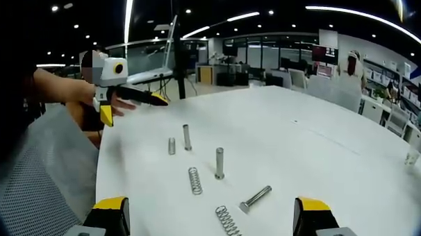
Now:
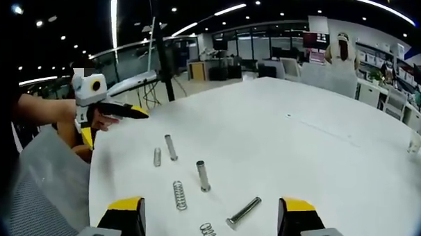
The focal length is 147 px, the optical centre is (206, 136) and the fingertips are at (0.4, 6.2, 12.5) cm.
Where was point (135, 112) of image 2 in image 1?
[154, 99]
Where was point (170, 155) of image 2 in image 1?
[185, 145]
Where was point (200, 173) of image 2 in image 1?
[217, 161]
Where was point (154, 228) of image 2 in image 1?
[169, 210]
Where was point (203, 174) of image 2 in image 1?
[220, 162]
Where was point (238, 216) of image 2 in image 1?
[251, 201]
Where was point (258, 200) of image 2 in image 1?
[268, 189]
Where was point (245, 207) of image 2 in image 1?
[258, 194]
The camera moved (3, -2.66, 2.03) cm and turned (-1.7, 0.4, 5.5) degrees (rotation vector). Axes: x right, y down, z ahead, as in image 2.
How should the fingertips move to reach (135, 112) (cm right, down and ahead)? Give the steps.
Same point in image 1: (154, 99)
Lens distortion: too large to triangulate
Depth ≈ 29.3 cm
Right of the camera ≈ -15.6 cm
Down from the camera ≈ -5.1 cm
Offset = (right, down, depth) - fingertips = (-15.6, -5.1, 29.3) - (0.4, 6.2, 12.5) = (-16.0, -11.3, 16.8) cm
Between the fingers? no
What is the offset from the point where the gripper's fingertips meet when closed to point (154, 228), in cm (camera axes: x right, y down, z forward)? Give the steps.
Same point in image 1: (169, 210)
Lens distortion: too large to triangulate
Depth ≈ 17.4 cm
Right of the camera ≈ -7.5 cm
Down from the camera ≈ 13.4 cm
Offset = (right, down, depth) - fingertips = (-7.5, 13.4, 17.4) - (0.4, 6.2, 12.5) = (-7.9, 7.2, 4.9) cm
Between the fingers? no
